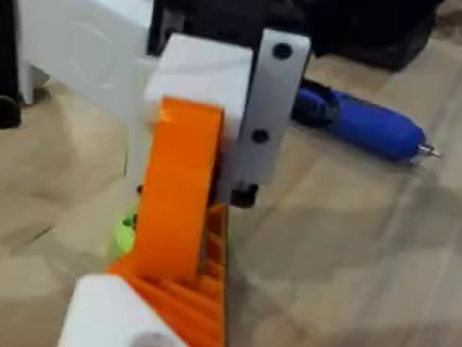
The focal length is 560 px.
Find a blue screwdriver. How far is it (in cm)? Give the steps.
Position in the image: (370, 126)
Opposite edges: (359, 146), (376, 105)
Size in the image = sqrt((376 - 359)^2 + (146 - 105)^2) = 44 px
Physical size: about 4.5 cm
Distance from the camera = focal length * physical size / size in the image = 560 * 4.5 / 44 = 57.3 cm
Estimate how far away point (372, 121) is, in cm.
56.2
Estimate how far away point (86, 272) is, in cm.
40.4
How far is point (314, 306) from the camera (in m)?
0.40
